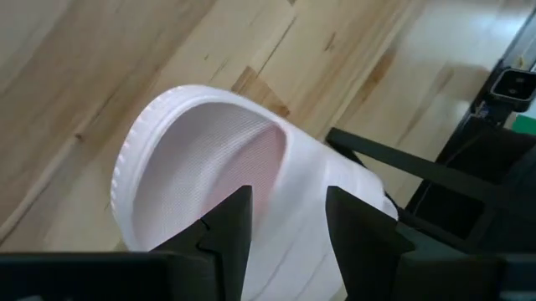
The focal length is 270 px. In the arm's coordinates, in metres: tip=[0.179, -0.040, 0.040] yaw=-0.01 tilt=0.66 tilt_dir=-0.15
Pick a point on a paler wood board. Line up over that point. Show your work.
Paler wood board: at (371, 67)
Going straight down, the gripper lands at: (225, 152)
Gap right in the image ~ 0.128 m
Gap up in the image ~ 0.036 m
Image right, in the arm's axes = (cos(yaw), sin(yaw)) = (cos(-0.01), sin(-0.01)) = (1.000, -0.010)
Image up, in the arm's axes = (-sin(yaw), cos(yaw)) = (0.010, 1.000)
Move = gap right * image right + gap up * image up = 0.128 * (1.000, -0.010) + 0.036 * (0.010, 1.000) = (0.128, 0.035) m
New position = tip + move = (0.179, -0.040) + (0.128, 0.035) = (0.307, -0.005) m
Length of the move = sqrt(0.128**2 + 0.035**2) = 0.133 m
Lined up already (within 0.02 m)? 0.133 >= 0.02, so no
